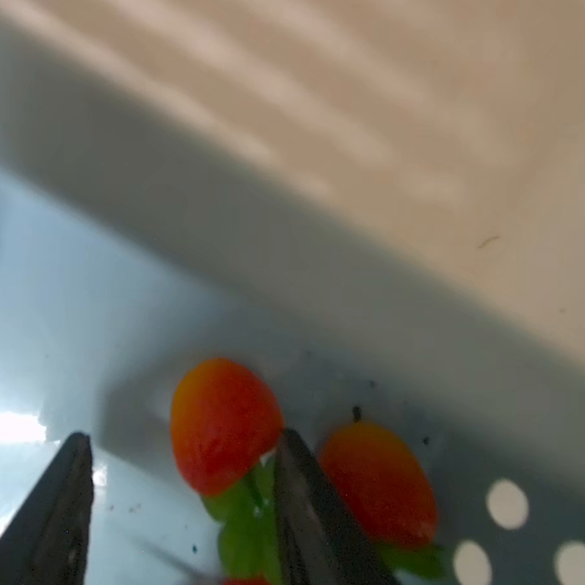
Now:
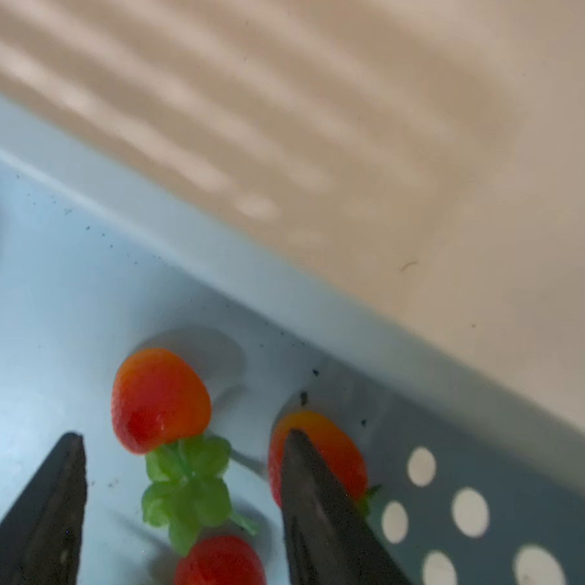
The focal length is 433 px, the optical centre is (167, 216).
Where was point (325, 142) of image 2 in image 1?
[388, 105]
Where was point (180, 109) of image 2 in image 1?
[214, 64]
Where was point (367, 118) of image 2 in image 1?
[440, 75]
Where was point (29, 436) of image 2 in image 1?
[38, 454]
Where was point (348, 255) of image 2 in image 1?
[411, 241]
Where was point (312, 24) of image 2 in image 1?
out of view
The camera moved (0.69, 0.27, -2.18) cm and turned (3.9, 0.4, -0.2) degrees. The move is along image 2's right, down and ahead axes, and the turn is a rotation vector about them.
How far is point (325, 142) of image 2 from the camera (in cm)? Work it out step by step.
Match in image 1: (388, 105)
Lens distortion: small, but non-square pixels can throw off triangulation
Estimated depth ≈ 13.6 cm
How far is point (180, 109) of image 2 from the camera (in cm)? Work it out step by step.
Match in image 1: (214, 64)
Lens distortion: small, but non-square pixels can throw off triangulation
Estimated depth ≈ 13.1 cm
